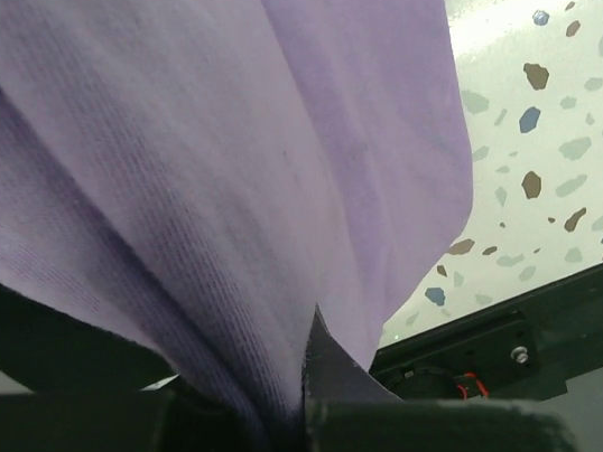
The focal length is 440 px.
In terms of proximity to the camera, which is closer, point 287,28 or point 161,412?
point 161,412

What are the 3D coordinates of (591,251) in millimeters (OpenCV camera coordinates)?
(212, 18, 311)

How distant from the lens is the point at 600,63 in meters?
0.243

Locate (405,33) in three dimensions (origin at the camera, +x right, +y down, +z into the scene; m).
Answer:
(0.053, -0.099, 0.222)

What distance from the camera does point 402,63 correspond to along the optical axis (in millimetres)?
229

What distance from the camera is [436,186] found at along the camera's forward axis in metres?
0.263

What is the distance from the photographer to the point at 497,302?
33.1 centimetres

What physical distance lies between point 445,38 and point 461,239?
13.5 cm

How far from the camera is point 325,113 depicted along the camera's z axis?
0.718 ft

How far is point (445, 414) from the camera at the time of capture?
0.032 metres

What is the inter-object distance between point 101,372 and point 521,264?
0.331 meters

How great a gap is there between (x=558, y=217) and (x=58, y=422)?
328 millimetres

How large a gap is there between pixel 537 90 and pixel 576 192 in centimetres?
8.2

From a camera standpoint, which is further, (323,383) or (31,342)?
(31,342)

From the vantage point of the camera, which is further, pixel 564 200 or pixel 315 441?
pixel 564 200

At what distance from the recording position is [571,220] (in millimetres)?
297

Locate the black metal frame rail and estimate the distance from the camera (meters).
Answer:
(558,319), 0.338 meters

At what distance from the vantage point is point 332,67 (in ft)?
0.707
